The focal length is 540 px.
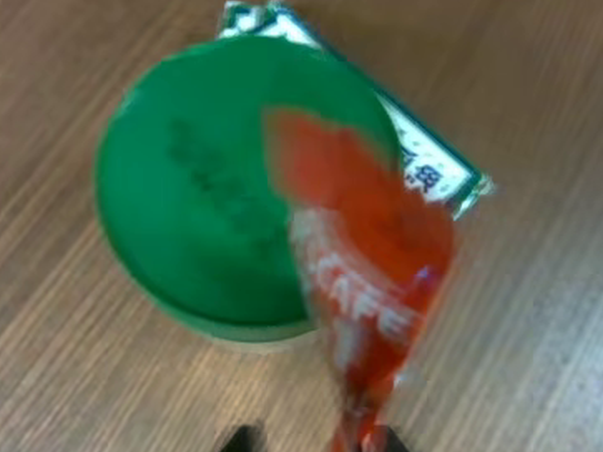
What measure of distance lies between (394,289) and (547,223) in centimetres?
13.5

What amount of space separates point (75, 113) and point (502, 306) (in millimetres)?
177

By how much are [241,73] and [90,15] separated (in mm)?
132

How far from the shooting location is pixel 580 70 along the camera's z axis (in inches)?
8.99

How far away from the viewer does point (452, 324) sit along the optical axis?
194 millimetres

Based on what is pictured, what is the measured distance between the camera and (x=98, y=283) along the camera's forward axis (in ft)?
0.629

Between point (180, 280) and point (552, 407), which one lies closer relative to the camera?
point (180, 280)

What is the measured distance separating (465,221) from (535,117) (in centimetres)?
5.7

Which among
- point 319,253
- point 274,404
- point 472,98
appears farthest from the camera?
point 472,98

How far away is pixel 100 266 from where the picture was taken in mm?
193

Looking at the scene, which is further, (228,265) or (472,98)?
(472,98)

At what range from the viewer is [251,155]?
0.119m

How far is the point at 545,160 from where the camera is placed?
0.707ft

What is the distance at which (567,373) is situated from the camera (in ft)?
0.629

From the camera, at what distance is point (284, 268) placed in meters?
0.115

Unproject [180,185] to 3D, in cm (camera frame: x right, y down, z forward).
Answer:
(-2.6, -0.9, 11.8)

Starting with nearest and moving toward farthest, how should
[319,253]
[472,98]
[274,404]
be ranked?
1. [319,253]
2. [274,404]
3. [472,98]

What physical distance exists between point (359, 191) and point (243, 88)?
3.7 centimetres

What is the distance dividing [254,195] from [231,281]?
0.019m

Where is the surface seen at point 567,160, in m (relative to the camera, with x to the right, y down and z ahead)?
(0.108, -0.026, 0.216)

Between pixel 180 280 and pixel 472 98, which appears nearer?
pixel 180 280

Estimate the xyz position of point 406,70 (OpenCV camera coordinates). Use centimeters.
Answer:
(4.3, -6.4, 22.3)

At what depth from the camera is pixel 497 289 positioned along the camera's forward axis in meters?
0.199
